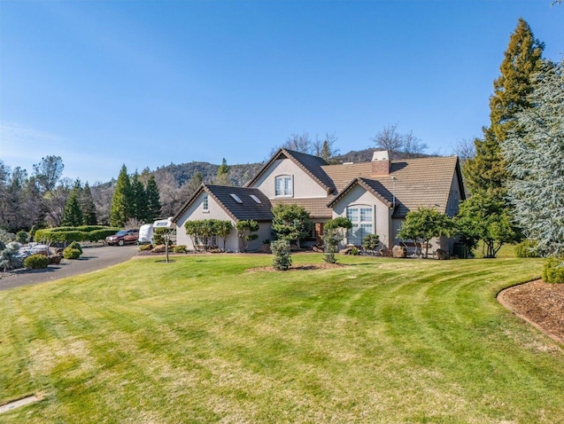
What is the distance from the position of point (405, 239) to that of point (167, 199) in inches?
2370

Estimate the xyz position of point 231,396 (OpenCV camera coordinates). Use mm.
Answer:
(-820, 2998, 5907)

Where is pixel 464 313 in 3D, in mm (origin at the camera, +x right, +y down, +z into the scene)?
(4472, 2485, 8909)

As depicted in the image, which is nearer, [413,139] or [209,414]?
[209,414]

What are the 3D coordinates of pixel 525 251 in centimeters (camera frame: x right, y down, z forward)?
(1374, 222, 2050)

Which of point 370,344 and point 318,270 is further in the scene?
point 318,270

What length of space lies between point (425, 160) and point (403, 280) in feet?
57.7

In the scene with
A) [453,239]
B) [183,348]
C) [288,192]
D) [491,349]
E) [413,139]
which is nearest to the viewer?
[491,349]

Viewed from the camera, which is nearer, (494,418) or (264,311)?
(494,418)

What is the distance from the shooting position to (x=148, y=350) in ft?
26.6

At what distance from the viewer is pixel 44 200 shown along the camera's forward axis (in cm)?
6114

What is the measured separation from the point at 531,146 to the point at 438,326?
7.68 meters

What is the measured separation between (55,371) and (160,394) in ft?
10.3

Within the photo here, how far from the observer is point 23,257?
24912 millimetres

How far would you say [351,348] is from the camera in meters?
7.30

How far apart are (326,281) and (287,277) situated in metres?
1.97

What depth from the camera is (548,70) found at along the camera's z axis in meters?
10.8

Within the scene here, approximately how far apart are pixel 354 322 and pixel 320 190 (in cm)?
2184

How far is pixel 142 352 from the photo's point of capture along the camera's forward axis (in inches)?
317

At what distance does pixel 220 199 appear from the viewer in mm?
27693

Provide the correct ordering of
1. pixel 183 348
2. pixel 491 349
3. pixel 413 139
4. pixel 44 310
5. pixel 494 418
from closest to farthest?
pixel 494 418, pixel 491 349, pixel 183 348, pixel 44 310, pixel 413 139

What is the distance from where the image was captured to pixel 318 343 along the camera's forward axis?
300 inches

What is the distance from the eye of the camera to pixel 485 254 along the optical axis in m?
29.2
